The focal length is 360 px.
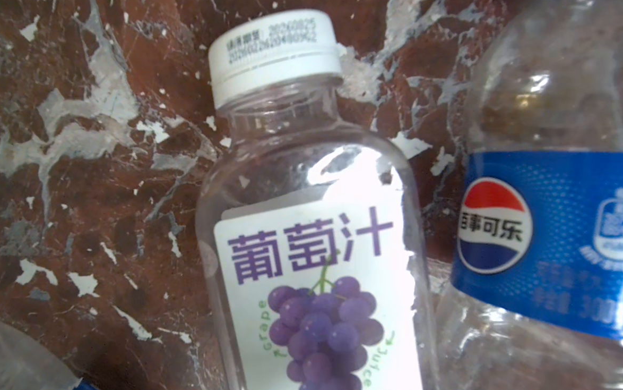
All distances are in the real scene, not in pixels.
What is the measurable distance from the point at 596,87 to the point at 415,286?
0.211 feet

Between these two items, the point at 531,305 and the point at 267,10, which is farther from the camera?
the point at 267,10

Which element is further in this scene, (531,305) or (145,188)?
(145,188)

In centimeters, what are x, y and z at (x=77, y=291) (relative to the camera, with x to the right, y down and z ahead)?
(-9.7, 3.7, 13.0)

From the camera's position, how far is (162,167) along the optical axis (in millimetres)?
132

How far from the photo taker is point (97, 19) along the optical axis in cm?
12.3

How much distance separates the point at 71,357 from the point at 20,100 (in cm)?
10.1

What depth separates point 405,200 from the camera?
0.109m

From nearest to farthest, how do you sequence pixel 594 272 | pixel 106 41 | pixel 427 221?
pixel 594 272 → pixel 106 41 → pixel 427 221

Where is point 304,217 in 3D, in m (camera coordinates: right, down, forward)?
(-0.003, 0.006, 0.101)

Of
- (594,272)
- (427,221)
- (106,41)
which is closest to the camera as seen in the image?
(594,272)

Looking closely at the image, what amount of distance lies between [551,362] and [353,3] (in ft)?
0.405

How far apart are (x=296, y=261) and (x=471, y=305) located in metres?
0.061

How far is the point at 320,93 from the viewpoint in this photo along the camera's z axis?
0.353ft

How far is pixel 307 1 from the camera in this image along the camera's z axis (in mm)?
139

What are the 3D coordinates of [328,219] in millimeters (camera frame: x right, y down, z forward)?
(4, 6, 102)

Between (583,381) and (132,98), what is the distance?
0.161 metres

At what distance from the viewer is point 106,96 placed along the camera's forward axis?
0.126 meters

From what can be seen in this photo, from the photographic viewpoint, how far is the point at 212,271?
0.100 m

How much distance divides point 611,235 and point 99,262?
0.158 m

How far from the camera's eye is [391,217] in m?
0.107

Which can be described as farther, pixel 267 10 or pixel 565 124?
pixel 267 10

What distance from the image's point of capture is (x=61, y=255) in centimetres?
12.7
